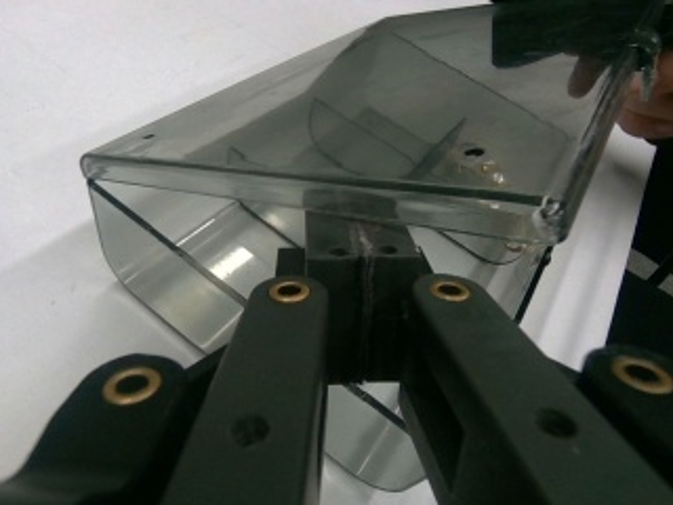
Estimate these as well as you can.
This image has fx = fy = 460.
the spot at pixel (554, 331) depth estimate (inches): 8.0
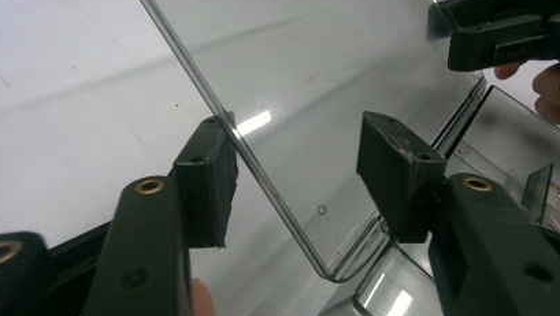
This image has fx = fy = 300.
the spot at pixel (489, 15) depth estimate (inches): 8.5
